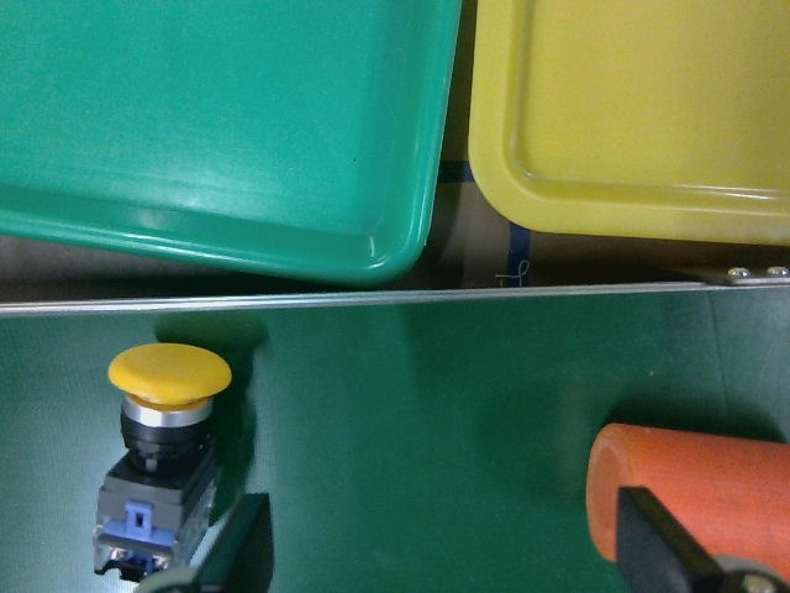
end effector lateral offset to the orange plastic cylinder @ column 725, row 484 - 10 cm right
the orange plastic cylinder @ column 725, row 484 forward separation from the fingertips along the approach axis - 3 cm
